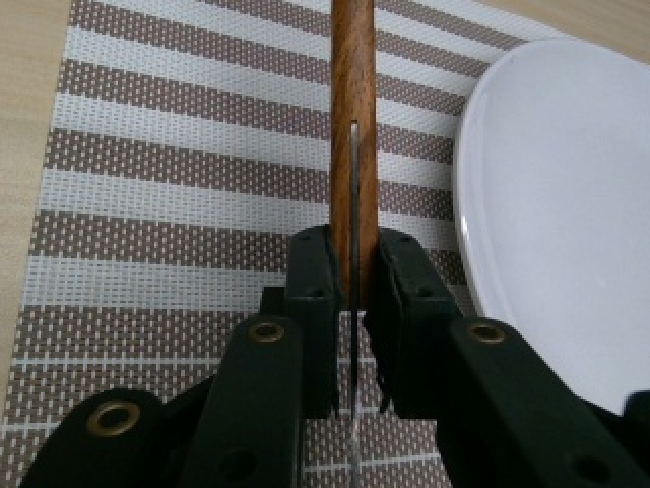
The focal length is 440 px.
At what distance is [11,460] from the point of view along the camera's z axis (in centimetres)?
8.3

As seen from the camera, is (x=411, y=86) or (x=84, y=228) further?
(x=411, y=86)

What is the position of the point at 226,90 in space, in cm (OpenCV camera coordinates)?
(-3.0, -4.7, 13.3)

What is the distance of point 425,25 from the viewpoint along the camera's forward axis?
0.18 meters

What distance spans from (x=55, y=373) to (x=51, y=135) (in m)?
0.06

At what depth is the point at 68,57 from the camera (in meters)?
0.12

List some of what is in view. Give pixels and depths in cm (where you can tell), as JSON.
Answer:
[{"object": "white plate", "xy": [594, 234], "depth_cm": 17.0}, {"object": "wooden-handled knife", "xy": [352, 153]}, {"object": "striped placemat", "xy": [169, 204], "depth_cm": 11.4}]

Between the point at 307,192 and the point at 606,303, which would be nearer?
the point at 307,192

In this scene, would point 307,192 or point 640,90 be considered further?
point 640,90

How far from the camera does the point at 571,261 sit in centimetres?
16.0

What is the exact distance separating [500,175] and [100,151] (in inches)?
5.01

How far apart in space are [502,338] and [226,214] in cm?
7.7

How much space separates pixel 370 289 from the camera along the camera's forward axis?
94mm

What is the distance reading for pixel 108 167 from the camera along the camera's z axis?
11.1cm

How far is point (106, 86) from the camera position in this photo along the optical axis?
0.389ft

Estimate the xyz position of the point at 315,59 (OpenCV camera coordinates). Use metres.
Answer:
(-0.003, -0.064, 0.152)

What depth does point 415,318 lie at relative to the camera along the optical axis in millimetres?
75

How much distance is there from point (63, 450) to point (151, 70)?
0.352 feet
